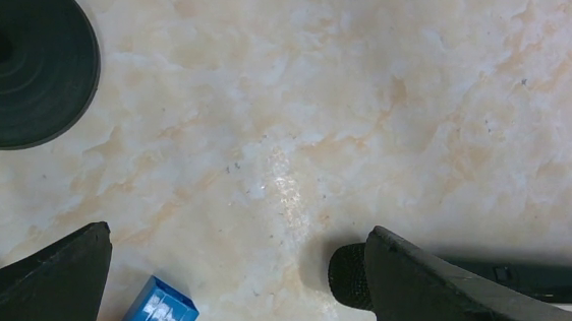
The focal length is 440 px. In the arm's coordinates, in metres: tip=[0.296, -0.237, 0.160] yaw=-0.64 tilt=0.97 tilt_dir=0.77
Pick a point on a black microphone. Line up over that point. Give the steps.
Black microphone: at (554, 282)
Where the gripper would land: (181, 226)
Gap right in the picture ≈ 0.270 m
Gap up in the picture ≈ -0.041 m
Picture right, in the arm's axes = (cos(yaw), sin(yaw)) = (cos(-0.64), sin(-0.64)) = (0.802, -0.597)
Picture up, in the arm's axes = (-sin(yaw), cos(yaw)) = (0.597, 0.802)
Move = gap right × picture right + gap up × picture up = 0.270 × (0.802, -0.597) + (-0.041) × (0.597, 0.802) = (0.192, -0.194) m
Goal = tip + move = (0.296, -0.237) + (0.192, -0.194) = (0.488, -0.431) m
Distance to move = √(0.192² + (-0.194)²) = 0.273 m
Lined up already (within 0.02 m)? 0.273 ≥ 0.02, so no
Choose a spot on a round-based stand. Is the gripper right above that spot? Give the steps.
Round-based stand: at (8, 104)
Where the gripper would land: (181, 226)
Gap right in the picture ≈ -0.103 m
Gap up in the picture ≈ 0.070 m
Picture right, in the arm's axes = (cos(yaw), sin(yaw)) = (cos(-0.64), sin(-0.64)) = (0.802, -0.597)
Picture up, in the arm's axes = (-sin(yaw), cos(yaw)) = (0.597, 0.802)
Move = gap right × picture right + gap up × picture up = -0.103 × (0.802, -0.597) + 0.070 × (0.597, 0.802) = (-0.041, 0.118) m
Goal = tip + move = (0.296, -0.237) + (-0.041, 0.118) = (0.255, -0.119) m
Distance to move = √((-0.041)² + 0.118²) = 0.125 m
Lined up (within 0.02 m)? 0.125 ≥ 0.02, so no
